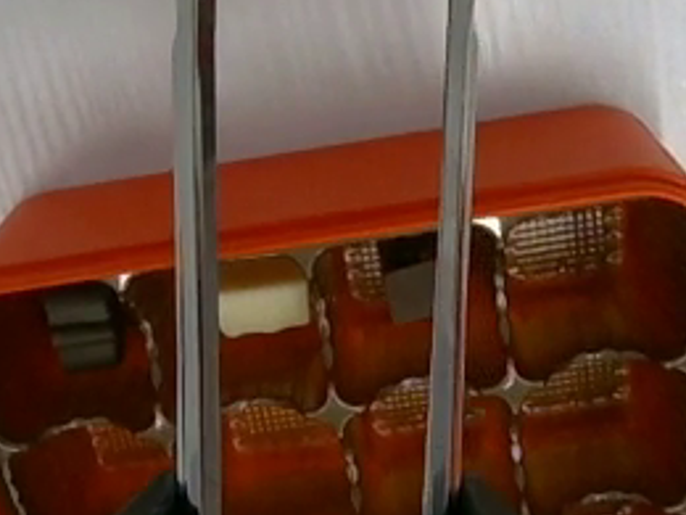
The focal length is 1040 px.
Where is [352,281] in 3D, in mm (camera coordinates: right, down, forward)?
(2, 6, 262)

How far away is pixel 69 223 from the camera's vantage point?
0.253 m

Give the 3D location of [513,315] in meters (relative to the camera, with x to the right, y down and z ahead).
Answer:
(0.043, 0.015, 0.260)

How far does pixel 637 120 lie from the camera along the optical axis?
264 millimetres

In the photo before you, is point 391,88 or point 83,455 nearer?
point 391,88

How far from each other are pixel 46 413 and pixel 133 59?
0.092 meters

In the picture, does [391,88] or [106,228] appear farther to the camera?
[391,88]

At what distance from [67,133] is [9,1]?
1.37 inches

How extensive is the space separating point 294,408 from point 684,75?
0.422ft

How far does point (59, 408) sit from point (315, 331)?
6.9cm

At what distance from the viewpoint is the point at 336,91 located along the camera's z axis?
0.269 m

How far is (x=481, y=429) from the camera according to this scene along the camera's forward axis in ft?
0.863

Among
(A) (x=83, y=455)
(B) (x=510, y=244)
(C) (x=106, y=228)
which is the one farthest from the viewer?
(A) (x=83, y=455)

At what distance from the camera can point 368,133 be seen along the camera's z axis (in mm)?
273

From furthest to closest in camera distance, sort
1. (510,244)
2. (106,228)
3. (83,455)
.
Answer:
1. (83,455)
2. (510,244)
3. (106,228)

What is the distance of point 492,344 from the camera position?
0.245 m

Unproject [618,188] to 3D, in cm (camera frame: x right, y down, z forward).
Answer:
(5.8, -1.4, 21.9)

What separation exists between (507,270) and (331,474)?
0.070 metres

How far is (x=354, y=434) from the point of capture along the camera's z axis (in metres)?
0.260

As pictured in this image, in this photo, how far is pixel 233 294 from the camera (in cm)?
26.0

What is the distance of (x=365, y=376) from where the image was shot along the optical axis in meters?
0.253

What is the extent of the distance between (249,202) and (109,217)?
0.035 meters
